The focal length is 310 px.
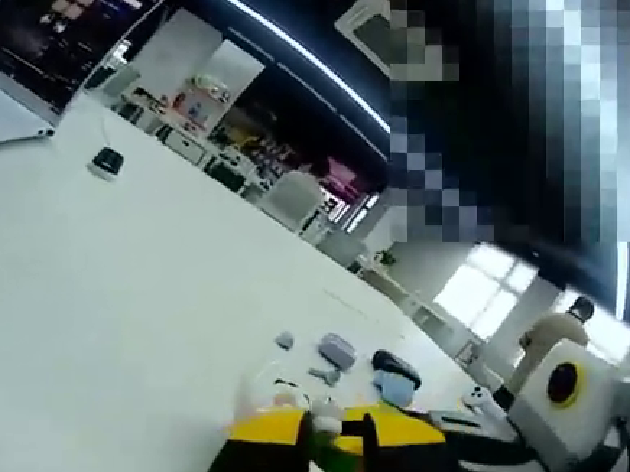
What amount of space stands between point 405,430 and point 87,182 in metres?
0.395

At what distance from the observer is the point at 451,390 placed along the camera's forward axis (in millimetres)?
580

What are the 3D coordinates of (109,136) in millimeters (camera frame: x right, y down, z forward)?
(-460, -234, 540)

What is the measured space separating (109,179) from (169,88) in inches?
192.39

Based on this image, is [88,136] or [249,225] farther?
[249,225]

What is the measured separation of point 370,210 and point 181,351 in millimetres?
5836

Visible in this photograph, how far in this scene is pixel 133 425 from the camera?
10.6 centimetres

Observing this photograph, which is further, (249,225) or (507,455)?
(249,225)

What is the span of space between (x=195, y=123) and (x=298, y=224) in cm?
202.1

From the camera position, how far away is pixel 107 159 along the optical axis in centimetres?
36.1

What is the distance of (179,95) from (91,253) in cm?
392.7

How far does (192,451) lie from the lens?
116mm

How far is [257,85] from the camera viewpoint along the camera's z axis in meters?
5.271

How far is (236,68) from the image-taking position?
3.540 meters

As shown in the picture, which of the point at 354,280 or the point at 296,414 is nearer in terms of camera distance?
the point at 296,414

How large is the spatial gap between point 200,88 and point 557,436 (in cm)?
418.7

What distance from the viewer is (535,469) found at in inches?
3.55

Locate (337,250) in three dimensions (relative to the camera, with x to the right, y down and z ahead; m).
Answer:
(0.240, 0.156, 3.269)

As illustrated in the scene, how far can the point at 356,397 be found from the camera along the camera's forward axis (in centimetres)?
29.0

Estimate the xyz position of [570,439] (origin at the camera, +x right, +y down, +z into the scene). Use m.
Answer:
(0.127, 0.098, 0.084)

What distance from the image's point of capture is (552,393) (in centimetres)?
11.3

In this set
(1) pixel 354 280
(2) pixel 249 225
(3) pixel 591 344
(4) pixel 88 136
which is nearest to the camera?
(4) pixel 88 136

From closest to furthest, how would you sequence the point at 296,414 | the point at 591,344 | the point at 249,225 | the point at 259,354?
the point at 296,414, the point at 259,354, the point at 249,225, the point at 591,344
